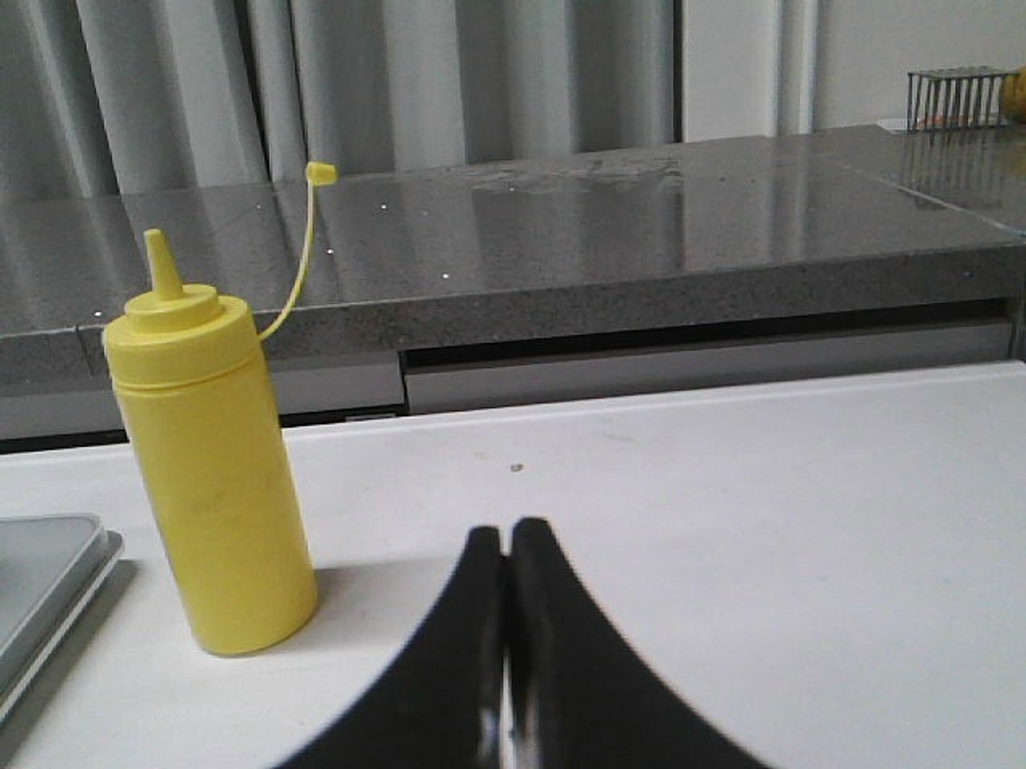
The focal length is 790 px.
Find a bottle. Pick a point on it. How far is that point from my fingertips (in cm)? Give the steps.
Where the fingertips would meet: at (528, 582), depth: about 11.7 cm
Bottle: at (183, 351), depth: about 32.0 cm
Forward = object depth - fingertip depth = 32.0 - 11.7 = 20.3 cm
Right of the fingertips: about -13.4 cm
Down from the fingertips: about -3.8 cm
Straight-line distance = sqrt(forward^2 + right^2 + down^2) = sqrt(20.3^2 + (-13.4)^2 + (-3.8)^2) = 24.6 cm
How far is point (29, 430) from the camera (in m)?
0.62
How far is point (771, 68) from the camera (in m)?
1.08
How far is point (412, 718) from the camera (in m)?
0.07
